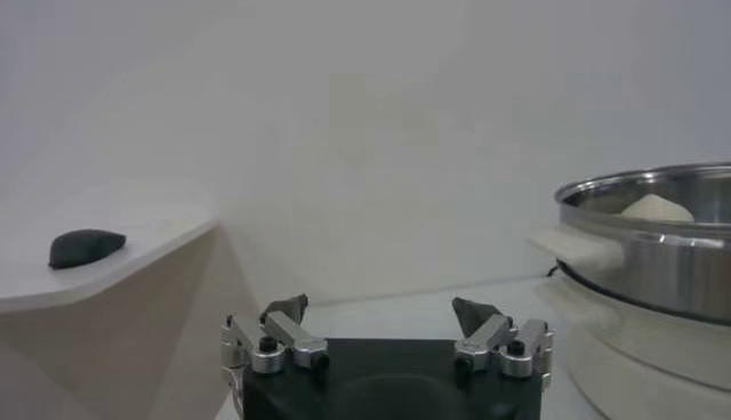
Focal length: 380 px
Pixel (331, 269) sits 736 millimetres from the camera.
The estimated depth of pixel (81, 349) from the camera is 808 millimetres.
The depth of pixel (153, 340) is 795 millimetres.
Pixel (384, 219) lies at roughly 708 millimetres from the camera.
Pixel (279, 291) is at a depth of 753 millimetres.
